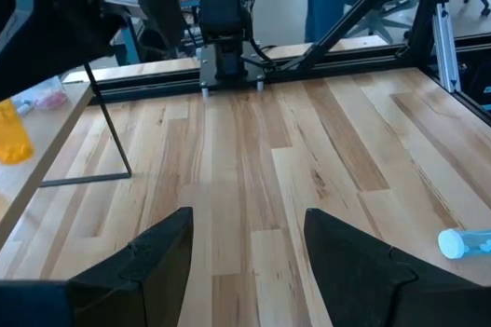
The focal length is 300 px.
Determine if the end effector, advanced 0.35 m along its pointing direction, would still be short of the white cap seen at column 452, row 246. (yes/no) no
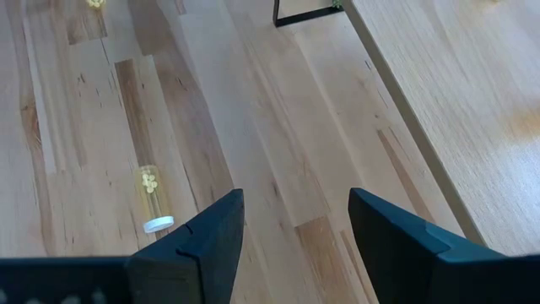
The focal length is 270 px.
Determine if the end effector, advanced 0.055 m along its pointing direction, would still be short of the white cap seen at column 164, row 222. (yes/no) yes
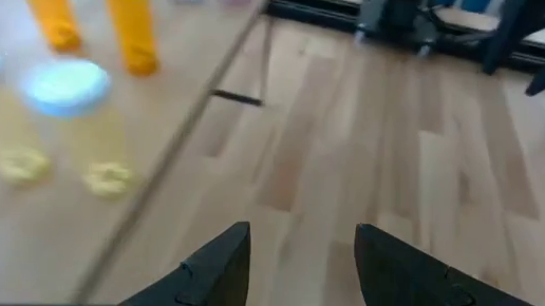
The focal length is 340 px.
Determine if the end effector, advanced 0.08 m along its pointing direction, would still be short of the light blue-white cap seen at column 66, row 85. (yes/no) no
